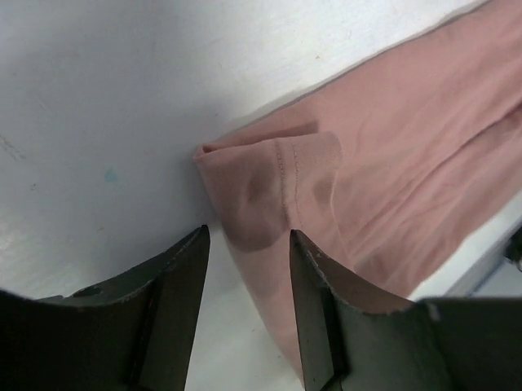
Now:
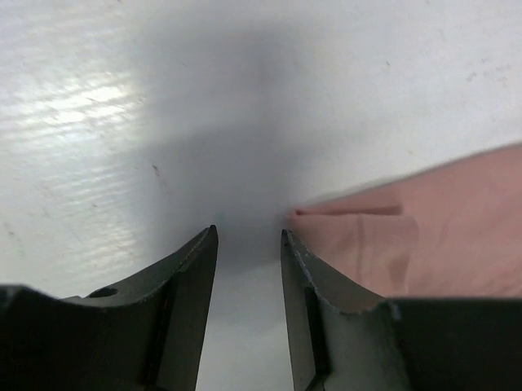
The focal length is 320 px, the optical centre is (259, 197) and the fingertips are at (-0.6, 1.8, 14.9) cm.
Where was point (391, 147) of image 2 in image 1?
[297, 54]
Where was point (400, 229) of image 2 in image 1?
[321, 148]
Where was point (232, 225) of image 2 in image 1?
[129, 184]
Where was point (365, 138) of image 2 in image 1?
[269, 46]
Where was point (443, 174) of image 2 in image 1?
[352, 79]
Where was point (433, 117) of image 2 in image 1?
[337, 12]
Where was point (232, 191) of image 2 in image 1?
[116, 139]
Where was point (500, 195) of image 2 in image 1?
[404, 93]
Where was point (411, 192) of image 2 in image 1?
[324, 104]
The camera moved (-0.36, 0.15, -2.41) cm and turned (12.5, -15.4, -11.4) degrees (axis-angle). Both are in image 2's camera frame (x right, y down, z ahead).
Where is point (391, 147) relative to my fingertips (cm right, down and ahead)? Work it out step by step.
Match in image 1: (297, 54)
Lens distortion: small
Without the rotation = (297, 54) rotated by (-12.5, 15.4, 11.4) degrees = (405, 142)
Parallax in x = 405 - 391 = 14 px
Pixels from centre = 405 - 259 = 146 px
Depth = (focal length × move right - pixels from centre × move ahead) / parallax = (320 × (-0.36) - 146 × (-2.41)) / 14 = (-115.2 - (-351.86)) / 14 = 236.66 / 14 = 16.9 cm
Right of the camera = (x - centre x) × depth / focal length = (391 - 259) × 16.9 / 320 = 7.0 cm
Down from the camera = (y - centre y) × depth / focal length = (147 - 197) × 16.9 / 320 = -2.6 cm
Offset = (right, down, depth) - fingertips = (7.0, -2.6, 16.9) - (-0.6, 1.8, 14.9) = (7.6, -4.4, 2.0) cm
Between the fingers? no
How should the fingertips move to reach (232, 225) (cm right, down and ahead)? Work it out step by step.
Match in image 1: (129, 184)
Lens distortion: small
Without the rotation = (129, 184) rotated by (-12.5, 15.4, 11.4) degrees = (219, 237)
Parallax in x = 219 - 232 = -13 px
Pixels from centre = 219 - 259 = -40 px
Depth = (focal length × move right - pixels from centre × move ahead) / parallax = (320 × (-0.36) - (-40) × (-2.41)) / (-13) = (-115.2 - 96.4) / (-13) = -211.6 / (-13) = 16.3 cm
Right of the camera = (x - centre x) × depth / focal length = (232 - 259) × 16.3 / 320 = -1.4 cm
Down from the camera = (y - centre y) × depth / focal length = (225 - 197) × 16.3 / 320 = 1.4 cm
Offset = (right, down, depth) - fingertips = (-1.4, 1.4, 16.3) - (-0.6, 1.8, 14.9) = (-0.8, -0.4, 1.4) cm
Between the fingers? maybe
